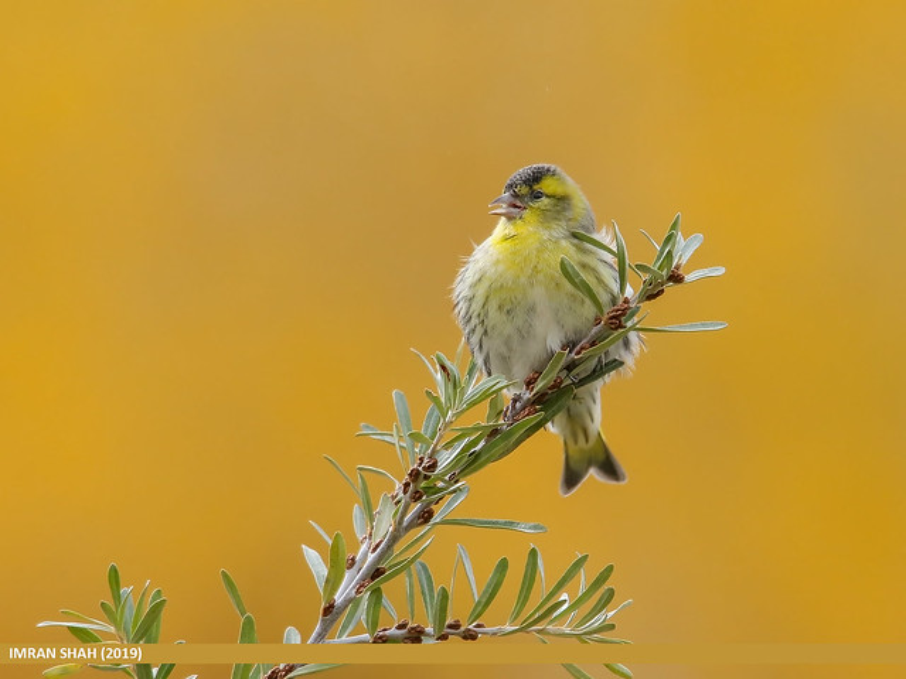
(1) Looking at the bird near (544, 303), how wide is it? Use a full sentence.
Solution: A grasp on the bird near (544, 303) requires a jaw opening of about 59 mm.
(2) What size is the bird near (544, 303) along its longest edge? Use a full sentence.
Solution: Measured along its longest side, the bird near (544, 303) is about 110 mm.
